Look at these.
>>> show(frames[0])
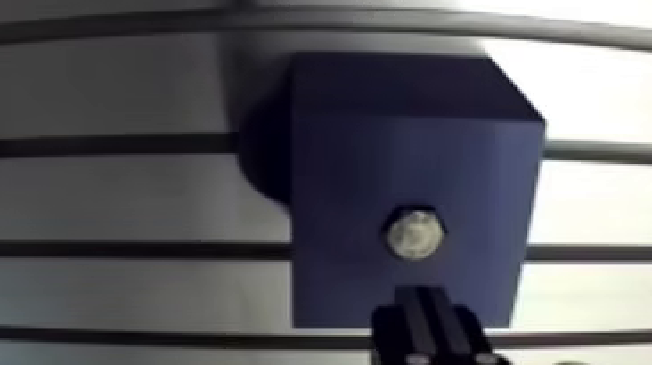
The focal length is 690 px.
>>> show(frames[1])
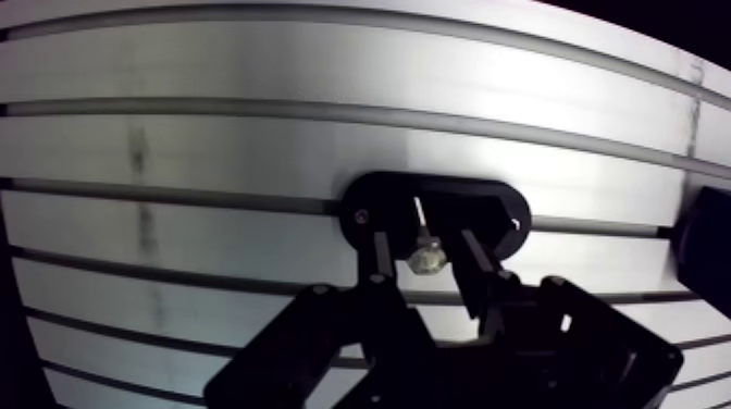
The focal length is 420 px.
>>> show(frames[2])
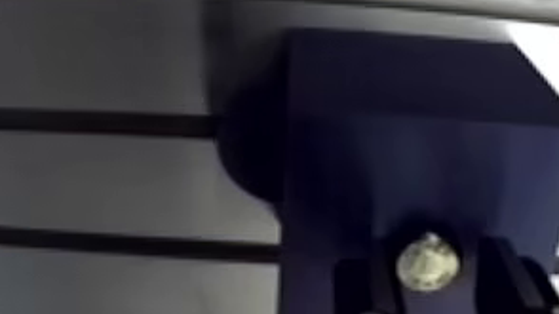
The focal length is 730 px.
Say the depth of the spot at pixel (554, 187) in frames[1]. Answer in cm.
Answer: 21.8 centimetres.
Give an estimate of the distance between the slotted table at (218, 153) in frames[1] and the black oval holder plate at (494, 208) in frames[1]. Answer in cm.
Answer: 14.6 centimetres.
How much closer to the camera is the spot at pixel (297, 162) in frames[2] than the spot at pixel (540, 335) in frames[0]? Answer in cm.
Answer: 14.2 centimetres.
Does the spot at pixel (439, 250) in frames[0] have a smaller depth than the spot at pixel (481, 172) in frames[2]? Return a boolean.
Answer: False
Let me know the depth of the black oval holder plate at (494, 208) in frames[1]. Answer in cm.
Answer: 20.7 centimetres.
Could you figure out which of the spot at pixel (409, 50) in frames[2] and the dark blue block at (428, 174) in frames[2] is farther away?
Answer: The spot at pixel (409, 50) in frames[2].
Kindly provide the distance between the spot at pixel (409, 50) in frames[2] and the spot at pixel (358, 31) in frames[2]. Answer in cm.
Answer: 2.2 centimetres.
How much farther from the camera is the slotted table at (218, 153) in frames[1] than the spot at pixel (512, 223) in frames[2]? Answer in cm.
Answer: 3.3 centimetres.
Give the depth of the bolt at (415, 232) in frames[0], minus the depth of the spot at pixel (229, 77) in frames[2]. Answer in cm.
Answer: -3.5 centimetres.
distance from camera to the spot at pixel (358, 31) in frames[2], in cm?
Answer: 22.9 centimetres.
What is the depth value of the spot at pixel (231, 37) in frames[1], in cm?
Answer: 19.3 centimetres.
